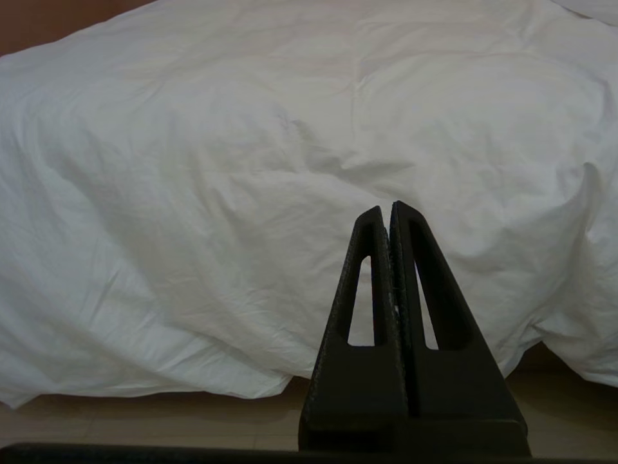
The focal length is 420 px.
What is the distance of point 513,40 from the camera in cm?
71.6

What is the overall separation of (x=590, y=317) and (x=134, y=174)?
0.62 m

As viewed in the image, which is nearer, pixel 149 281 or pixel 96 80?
pixel 149 281

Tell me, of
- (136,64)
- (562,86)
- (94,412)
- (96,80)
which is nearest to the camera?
(562,86)

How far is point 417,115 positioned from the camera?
0.52 metres

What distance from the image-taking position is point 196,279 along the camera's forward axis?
1.861ft

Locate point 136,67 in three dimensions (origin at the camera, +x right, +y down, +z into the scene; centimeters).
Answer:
(-27.3, -26.3, 70.6)

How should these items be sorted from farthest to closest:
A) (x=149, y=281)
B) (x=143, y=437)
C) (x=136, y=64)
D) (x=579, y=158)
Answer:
(x=143, y=437) → (x=136, y=64) → (x=149, y=281) → (x=579, y=158)

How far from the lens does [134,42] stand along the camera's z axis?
0.85 metres

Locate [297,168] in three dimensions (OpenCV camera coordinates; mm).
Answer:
(-13, -79, 530)

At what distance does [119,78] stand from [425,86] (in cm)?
44.7

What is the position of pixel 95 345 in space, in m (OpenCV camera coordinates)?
(-0.296, 0.159, 0.618)

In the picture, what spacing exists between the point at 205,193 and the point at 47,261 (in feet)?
0.79

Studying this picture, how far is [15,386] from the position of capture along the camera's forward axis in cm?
69.9

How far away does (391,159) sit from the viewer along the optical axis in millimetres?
509

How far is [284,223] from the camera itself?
0.54m

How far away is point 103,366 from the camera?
25.24 inches

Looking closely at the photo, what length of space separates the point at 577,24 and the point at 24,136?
96.8 centimetres

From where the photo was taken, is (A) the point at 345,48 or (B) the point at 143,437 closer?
(A) the point at 345,48

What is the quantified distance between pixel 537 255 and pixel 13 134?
0.69m

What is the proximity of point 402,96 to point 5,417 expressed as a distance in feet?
3.25

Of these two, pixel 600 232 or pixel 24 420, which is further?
pixel 24 420

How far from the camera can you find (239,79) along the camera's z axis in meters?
0.60
